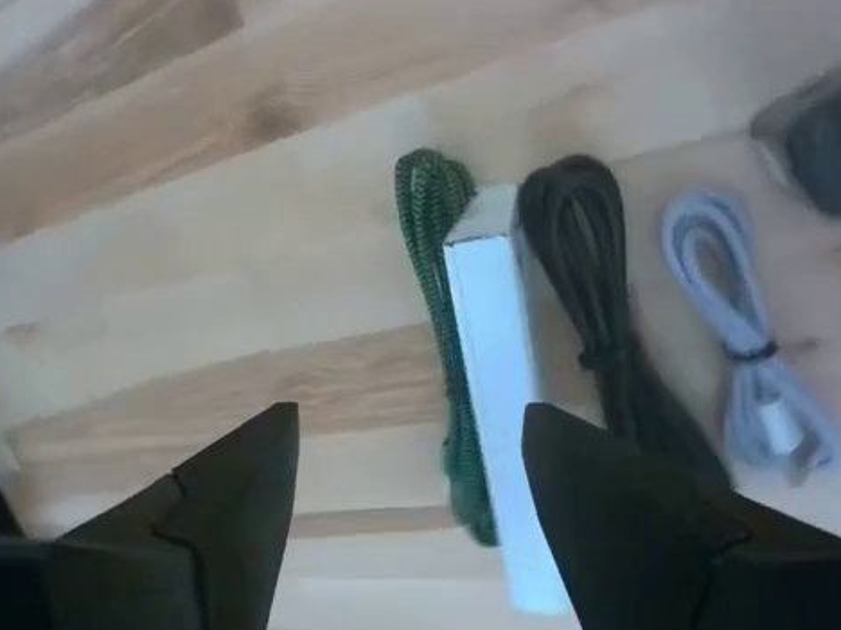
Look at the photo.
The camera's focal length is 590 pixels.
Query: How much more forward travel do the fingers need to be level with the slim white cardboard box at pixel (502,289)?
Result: Approx. 1.6 in.
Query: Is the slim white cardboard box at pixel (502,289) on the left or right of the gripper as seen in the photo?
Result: The answer is right.
